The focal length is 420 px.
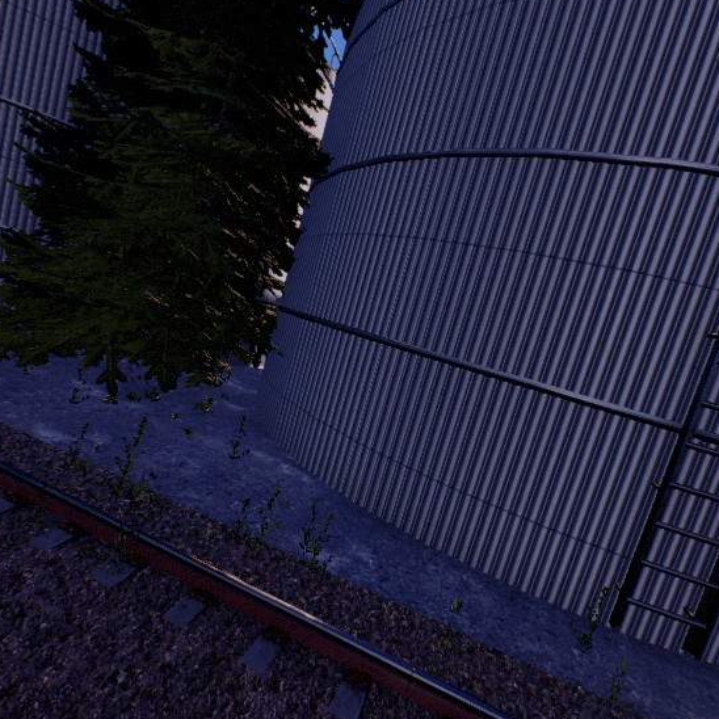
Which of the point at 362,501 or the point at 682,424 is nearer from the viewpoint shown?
the point at 682,424

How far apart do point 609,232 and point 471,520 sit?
4.36 meters

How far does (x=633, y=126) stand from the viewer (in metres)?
5.37

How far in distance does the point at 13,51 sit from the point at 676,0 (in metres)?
14.3

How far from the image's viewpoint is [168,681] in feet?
9.52

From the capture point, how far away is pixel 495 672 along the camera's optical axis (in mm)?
3778

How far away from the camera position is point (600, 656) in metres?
4.58

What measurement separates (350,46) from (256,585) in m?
11.2

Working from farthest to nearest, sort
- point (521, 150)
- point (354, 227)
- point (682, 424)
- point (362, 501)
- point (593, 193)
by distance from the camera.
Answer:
point (354, 227), point (362, 501), point (521, 150), point (593, 193), point (682, 424)

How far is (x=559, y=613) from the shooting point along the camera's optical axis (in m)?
5.27

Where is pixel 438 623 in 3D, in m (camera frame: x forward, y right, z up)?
(4.39, 0.87, -2.89)

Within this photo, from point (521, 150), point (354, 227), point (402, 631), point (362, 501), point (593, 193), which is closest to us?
point (402, 631)

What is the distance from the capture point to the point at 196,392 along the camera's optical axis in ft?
37.5

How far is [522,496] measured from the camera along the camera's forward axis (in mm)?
5669

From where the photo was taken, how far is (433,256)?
669cm

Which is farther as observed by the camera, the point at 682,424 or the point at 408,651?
the point at 682,424

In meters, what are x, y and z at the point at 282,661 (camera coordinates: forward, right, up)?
(3.28, -0.61, -2.43)

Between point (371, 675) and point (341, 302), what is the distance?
19.7 feet

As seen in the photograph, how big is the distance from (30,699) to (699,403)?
649 centimetres

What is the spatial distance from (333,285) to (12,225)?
9.65 meters

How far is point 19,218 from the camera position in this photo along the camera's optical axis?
11.9 meters

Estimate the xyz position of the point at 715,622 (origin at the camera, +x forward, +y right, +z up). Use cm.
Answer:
(497, 457, -337)

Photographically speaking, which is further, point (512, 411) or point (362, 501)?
point (362, 501)
